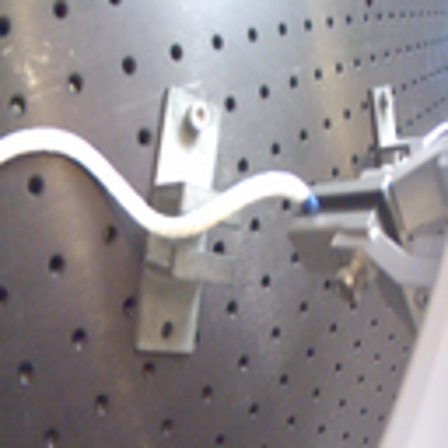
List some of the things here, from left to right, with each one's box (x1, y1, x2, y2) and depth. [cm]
1. white cable: [0, 130, 315, 238]; 12.3 cm
2. silver metal bracket: [136, 88, 234, 354]; 13.7 cm
3. metal screw: [186, 102, 210, 133]; 16.9 cm
4. silver metal bracket: [368, 84, 420, 164]; 26.3 cm

